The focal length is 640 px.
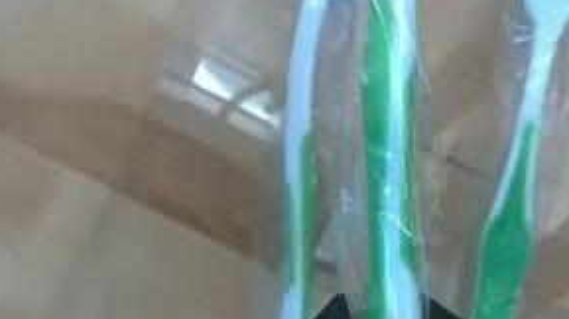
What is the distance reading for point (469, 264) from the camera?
163mm

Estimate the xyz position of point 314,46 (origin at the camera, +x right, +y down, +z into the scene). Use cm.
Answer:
(0.8, -2.8, 16.1)

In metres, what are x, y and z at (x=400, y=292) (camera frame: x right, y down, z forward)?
(0.016, 0.018, 0.086)

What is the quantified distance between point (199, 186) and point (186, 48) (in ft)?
0.12

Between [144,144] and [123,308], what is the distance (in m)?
0.04

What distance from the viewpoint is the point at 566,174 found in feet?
0.54

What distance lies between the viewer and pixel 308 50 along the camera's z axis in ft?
0.53

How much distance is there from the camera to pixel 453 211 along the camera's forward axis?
0.16 meters

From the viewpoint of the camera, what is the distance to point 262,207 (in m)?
0.17

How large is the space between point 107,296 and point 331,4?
0.319ft

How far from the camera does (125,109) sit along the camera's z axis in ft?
0.56

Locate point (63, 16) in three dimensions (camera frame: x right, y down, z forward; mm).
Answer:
(-55, -35, 168)

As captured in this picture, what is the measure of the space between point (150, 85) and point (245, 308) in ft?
0.21

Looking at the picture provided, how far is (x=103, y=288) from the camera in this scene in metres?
0.18

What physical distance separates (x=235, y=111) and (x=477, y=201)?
2.61 inches

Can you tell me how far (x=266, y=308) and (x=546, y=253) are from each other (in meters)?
0.08

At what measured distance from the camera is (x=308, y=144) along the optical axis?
0.16 meters

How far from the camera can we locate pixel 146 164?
17.1 cm
